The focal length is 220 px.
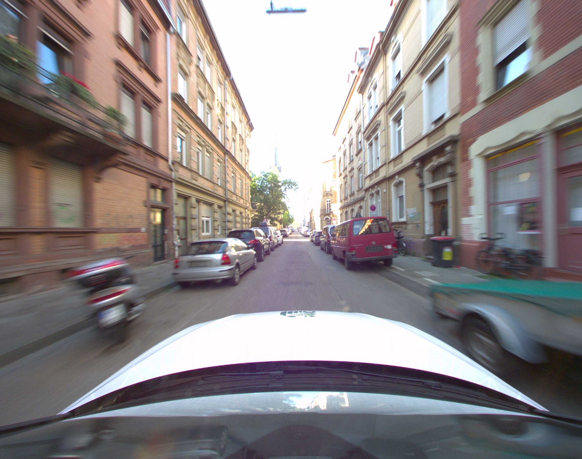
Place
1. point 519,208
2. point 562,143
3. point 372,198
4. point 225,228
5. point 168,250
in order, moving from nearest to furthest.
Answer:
point 562,143 → point 519,208 → point 168,250 → point 372,198 → point 225,228

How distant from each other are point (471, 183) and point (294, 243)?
16.7 meters

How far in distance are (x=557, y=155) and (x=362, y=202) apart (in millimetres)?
13687

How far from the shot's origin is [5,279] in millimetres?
4709

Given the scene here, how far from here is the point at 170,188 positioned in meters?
10.8

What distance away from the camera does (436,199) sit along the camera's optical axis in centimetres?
962

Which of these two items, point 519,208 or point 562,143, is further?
point 519,208

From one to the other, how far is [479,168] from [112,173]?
1203cm

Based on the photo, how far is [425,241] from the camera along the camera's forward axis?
965 cm

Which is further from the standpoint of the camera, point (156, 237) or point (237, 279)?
point (156, 237)

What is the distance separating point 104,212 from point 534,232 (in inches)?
485

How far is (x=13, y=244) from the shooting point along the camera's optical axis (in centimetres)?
481

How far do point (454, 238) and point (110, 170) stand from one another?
12.3m

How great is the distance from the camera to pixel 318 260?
417 inches

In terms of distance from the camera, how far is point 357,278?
6.86 meters

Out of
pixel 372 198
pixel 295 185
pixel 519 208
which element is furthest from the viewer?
pixel 295 185

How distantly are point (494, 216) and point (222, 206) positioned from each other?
1731 cm

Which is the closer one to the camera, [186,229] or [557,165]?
[557,165]

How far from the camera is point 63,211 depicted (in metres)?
5.98

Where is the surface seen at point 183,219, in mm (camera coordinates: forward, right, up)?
(12674, -6522, 480)

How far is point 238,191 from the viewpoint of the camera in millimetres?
23025

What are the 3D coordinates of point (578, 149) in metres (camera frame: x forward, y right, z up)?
(4.87, 6.33, 1.74)

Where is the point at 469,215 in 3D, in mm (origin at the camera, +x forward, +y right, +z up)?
(7255, 5817, 413)
